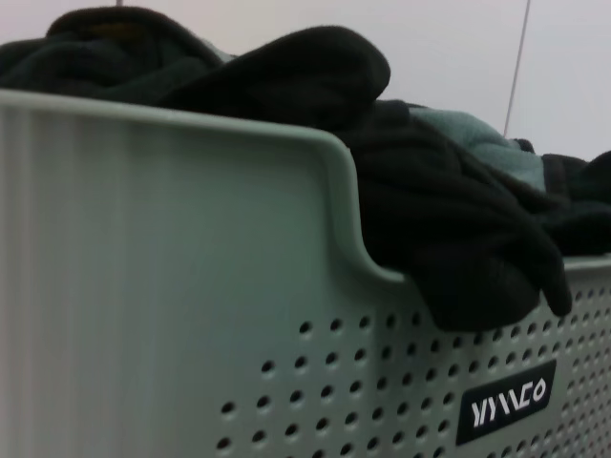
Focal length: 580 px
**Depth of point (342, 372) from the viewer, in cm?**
16 cm

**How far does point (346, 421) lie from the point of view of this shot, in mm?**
171 mm

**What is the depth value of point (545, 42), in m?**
0.57 m

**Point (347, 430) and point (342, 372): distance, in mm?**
19 mm

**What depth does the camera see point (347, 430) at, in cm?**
17 cm

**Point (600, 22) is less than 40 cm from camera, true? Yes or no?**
No

